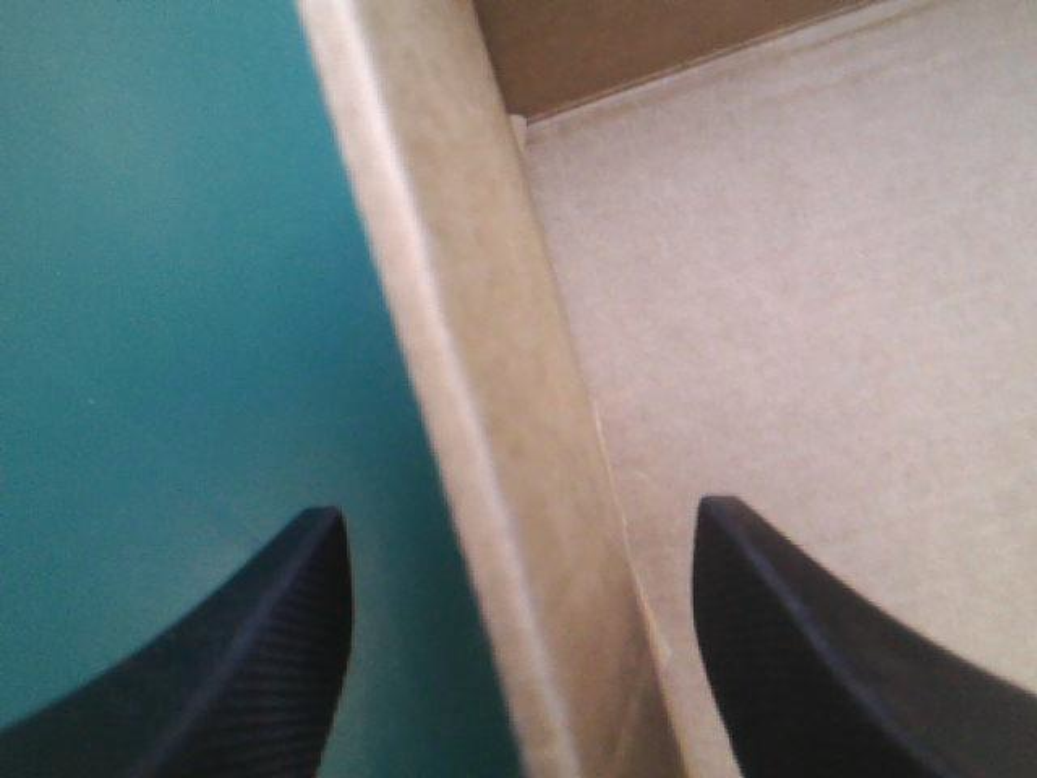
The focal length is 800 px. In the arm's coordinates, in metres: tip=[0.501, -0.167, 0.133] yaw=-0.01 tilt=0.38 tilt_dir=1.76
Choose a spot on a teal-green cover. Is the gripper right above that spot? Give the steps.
Teal-green cover: pixel (203, 373)
Spot straight below the gripper: (536, 504)
Offset right in the picture ~ -0.070 m
Offset up in the picture ~ 0.028 m
Picture right, in the arm's axes = (cos(yaw), sin(yaw)) = (cos(-0.01), sin(-0.01)) = (1.000, -0.010)
Picture up, in the arm's axes = (-sin(yaw), cos(yaw)) = (0.010, 1.000)
Move = offset right * picture right + offset up * picture up = -0.070 * (1.000, -0.010) + 0.028 * (0.010, 1.000) = (-0.070, 0.029) m
New position = tip + move = (0.501, -0.167) + (-0.070, 0.029) = (0.431, -0.138) m
Length of the move = sqrt((-0.070)**2 + 0.029**2) = 0.076 m
Lined up (within 0.02 m)? 0.076 >= 0.02, so no
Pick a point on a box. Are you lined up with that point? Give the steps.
Box: pixel (704, 250)
Spot straight below the gripper: (536, 504)
Offset right in the picture ~ 0.033 m
Offset up in the picture ~ 0.050 m
Picture right, in the arm's axes = (cos(yaw), sin(yaw)) = (cos(-0.01), sin(-0.01)) = (1.000, -0.010)
Picture up, in the arm's axes = (-sin(yaw), cos(yaw)) = (0.010, 1.000)
Move = offset right * picture right + offset up * picture up = 0.033 * (1.000, -0.010) + 0.050 * (0.010, 1.000) = (0.034, 0.050) m
New position = tip + move = (0.501, -0.167) + (0.034, 0.050) = (0.535, -0.117) m
Length of the move = sqrt(0.034**2 + 0.050**2) = 0.060 m
Lined up (within 0.02 m)? 0.060 >= 0.02, so no
